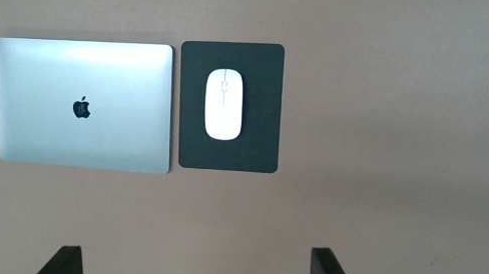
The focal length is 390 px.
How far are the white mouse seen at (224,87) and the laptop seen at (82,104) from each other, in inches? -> Looks like 9.4 inches.
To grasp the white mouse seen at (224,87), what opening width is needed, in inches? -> 2.3 inches or so.
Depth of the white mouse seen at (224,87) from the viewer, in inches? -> The depth is 24.3 inches.
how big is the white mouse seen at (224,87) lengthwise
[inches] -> 4.4 inches end to end.
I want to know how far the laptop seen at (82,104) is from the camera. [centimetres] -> The laptop seen at (82,104) sits about 64.3 centimetres away.
